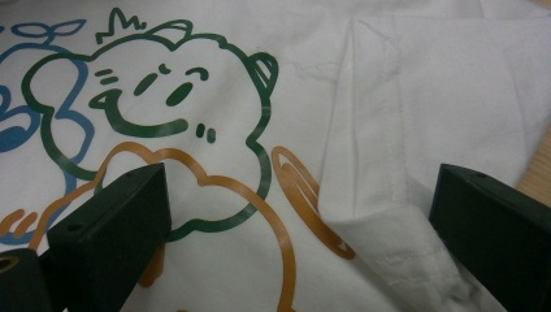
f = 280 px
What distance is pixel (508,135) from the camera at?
Approximately 4.6 in.
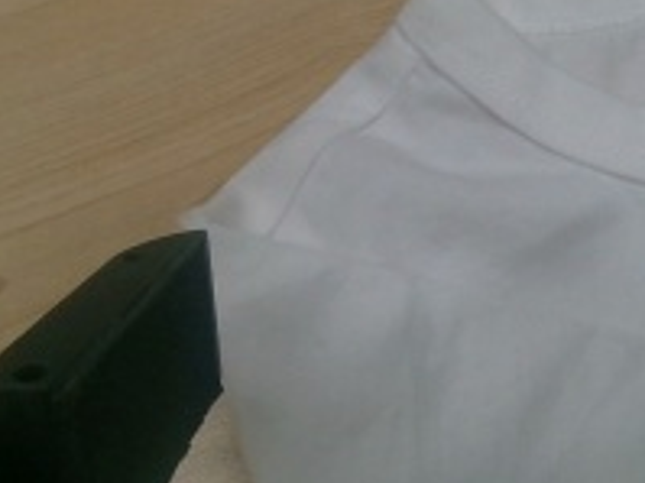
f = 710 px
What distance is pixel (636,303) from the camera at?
Approximately 4.9 in.
